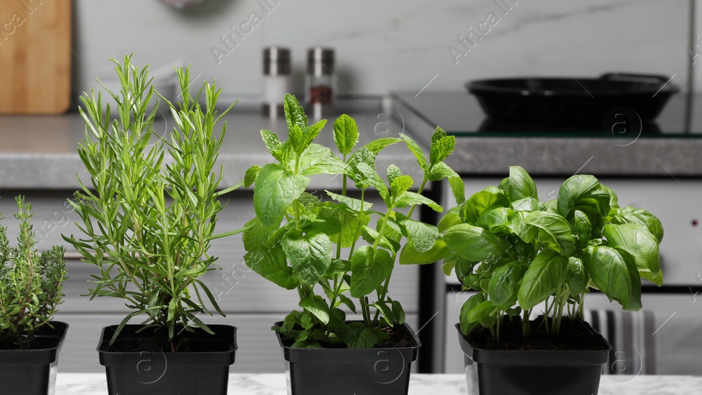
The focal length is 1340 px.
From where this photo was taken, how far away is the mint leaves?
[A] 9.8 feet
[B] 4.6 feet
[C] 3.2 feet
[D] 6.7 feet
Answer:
C
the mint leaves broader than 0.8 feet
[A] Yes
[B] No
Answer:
B
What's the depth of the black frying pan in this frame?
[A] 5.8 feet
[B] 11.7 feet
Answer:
A
